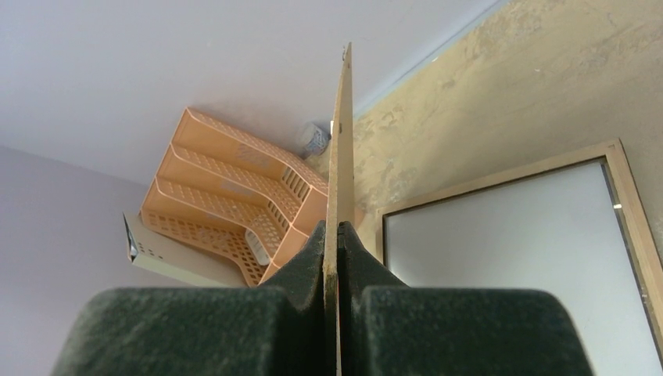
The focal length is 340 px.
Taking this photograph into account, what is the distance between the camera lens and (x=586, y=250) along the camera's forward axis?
0.358m

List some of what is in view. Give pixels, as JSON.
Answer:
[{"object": "board", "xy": [340, 141]}]

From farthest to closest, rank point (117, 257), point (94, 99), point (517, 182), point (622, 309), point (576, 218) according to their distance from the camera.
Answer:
point (117, 257)
point (94, 99)
point (517, 182)
point (576, 218)
point (622, 309)

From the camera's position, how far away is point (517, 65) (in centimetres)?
47.8

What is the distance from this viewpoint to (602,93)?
0.392 m

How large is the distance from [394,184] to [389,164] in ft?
0.141

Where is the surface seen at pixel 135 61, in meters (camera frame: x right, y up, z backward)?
(-0.352, 0.230, -0.586)

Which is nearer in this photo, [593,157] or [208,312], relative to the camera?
[208,312]

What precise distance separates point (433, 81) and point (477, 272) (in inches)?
12.98

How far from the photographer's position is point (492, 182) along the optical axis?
1.502ft

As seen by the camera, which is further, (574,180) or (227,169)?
(227,169)

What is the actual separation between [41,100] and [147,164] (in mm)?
239

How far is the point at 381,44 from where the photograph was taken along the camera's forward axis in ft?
1.987

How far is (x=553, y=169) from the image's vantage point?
1.334ft

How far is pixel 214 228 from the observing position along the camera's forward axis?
80.1cm

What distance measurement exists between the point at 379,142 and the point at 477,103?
0.190 metres

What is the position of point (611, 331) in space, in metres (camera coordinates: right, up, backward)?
(0.266, -0.134, -0.327)

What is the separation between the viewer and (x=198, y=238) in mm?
732
